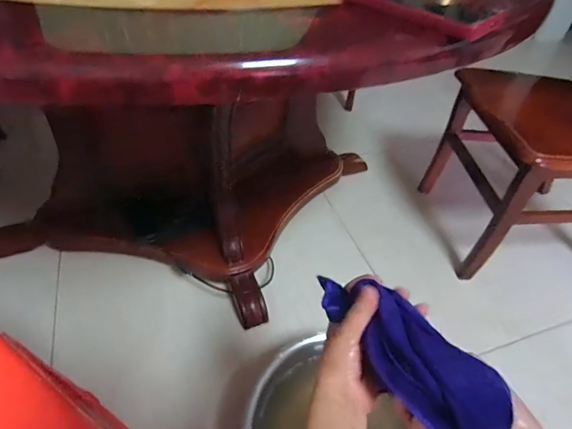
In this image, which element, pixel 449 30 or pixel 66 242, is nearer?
pixel 449 30

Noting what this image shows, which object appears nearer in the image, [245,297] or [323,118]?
[245,297]

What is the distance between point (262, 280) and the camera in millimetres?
967

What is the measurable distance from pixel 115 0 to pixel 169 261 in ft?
2.407

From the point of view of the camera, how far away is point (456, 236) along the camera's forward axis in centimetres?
109.8

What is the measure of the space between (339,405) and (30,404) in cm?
31.0

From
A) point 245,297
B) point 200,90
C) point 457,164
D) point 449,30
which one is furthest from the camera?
point 457,164

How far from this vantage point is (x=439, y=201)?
120.2cm

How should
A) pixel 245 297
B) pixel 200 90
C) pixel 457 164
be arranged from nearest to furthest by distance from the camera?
pixel 200 90 < pixel 245 297 < pixel 457 164

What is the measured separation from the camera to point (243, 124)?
93.2 centimetres

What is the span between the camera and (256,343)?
3.300 feet

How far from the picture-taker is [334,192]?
126.3cm

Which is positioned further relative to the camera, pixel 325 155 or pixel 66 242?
pixel 325 155

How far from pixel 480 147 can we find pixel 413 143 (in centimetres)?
34.8

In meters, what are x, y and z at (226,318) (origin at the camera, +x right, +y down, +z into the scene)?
(-0.152, 0.264, 0.999)

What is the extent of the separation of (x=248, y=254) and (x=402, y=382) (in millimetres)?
689

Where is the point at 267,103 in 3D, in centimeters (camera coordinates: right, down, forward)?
(-4.8, -29.0, 100.4)

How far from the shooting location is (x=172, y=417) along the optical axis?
2.996 ft

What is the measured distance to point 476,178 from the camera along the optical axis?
3.350 ft

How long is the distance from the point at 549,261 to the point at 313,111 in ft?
2.607

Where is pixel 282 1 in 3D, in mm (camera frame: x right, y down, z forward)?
(-4, -217, 386)

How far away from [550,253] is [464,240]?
262mm

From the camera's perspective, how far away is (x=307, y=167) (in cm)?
114.0
